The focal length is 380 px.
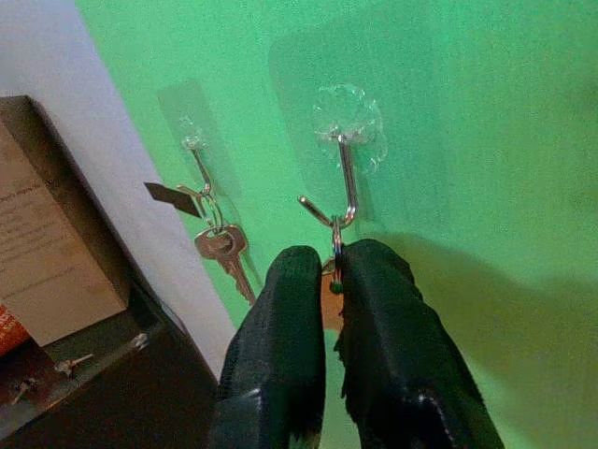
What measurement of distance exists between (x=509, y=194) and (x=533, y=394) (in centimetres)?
5.8

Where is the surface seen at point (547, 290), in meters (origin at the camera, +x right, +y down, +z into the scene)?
(0.053, 0.014, 0.079)

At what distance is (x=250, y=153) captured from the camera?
5.62 inches

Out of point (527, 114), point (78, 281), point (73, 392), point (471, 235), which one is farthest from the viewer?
point (78, 281)

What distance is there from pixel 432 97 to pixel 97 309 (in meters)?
0.710

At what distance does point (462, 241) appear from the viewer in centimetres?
8.9

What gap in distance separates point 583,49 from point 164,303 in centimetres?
66.5

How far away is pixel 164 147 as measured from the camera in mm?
215

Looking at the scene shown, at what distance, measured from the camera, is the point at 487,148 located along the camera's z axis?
2.86 inches

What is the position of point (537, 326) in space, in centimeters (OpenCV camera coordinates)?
(5.5, 2.4, 8.5)

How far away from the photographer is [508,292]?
3.39 inches

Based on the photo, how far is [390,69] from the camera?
8.0cm

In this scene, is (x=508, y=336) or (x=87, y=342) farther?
(x=87, y=342)

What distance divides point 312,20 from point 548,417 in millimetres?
116

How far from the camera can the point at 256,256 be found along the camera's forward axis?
193 millimetres

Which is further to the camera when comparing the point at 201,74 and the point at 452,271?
the point at 201,74

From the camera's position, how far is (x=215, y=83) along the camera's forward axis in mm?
137
